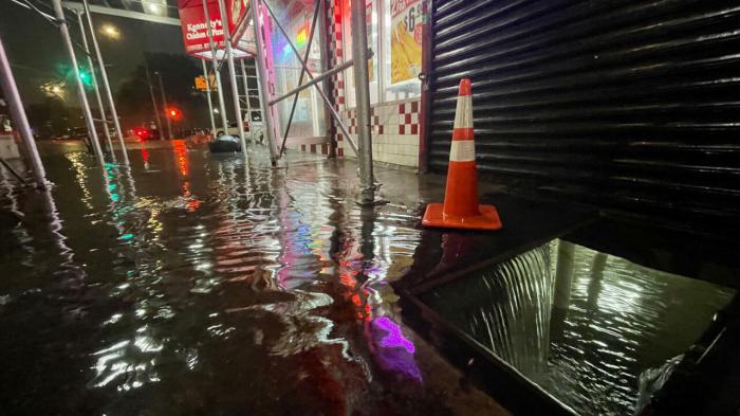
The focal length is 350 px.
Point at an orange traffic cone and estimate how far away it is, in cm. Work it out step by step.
Location: (462, 178)
Edges: (461, 228), (463, 78)
Apparent size = √((463 - 461)² + (228 - 78)²) = 150 px
True size ≈ 72.7 cm
Distance from the camera = focal length · true size / apparent size = 350 · 72.7 / 150 = 169.6 cm
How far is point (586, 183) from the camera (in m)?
1.90
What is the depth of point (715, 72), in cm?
160.8
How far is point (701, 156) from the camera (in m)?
1.65
